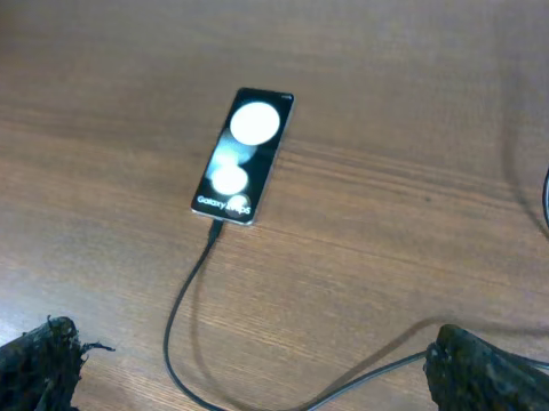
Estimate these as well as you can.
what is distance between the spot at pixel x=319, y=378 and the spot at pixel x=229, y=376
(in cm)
7.8
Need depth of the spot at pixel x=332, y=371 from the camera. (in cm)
31.5
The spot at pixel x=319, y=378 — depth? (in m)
0.314
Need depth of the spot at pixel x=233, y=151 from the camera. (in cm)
41.3
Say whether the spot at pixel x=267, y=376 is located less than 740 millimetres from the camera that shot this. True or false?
True.
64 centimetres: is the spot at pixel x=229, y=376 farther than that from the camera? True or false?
False.
